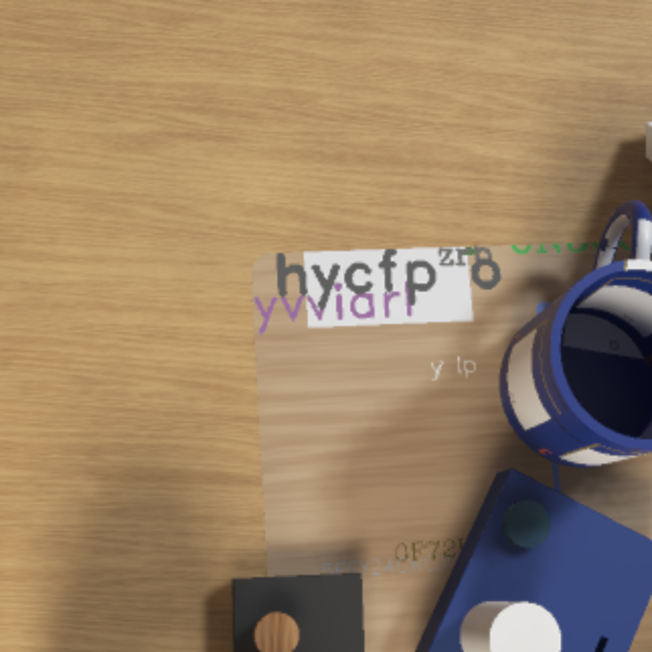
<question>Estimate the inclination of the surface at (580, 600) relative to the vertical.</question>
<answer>90°</answer>
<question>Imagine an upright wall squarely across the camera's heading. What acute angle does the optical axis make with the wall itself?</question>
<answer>13°</answer>
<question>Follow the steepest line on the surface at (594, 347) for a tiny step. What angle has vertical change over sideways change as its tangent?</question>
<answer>0°</answer>
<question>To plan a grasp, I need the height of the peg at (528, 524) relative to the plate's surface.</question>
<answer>6 mm</answer>
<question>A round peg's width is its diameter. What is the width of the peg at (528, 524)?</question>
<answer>22 mm</answer>
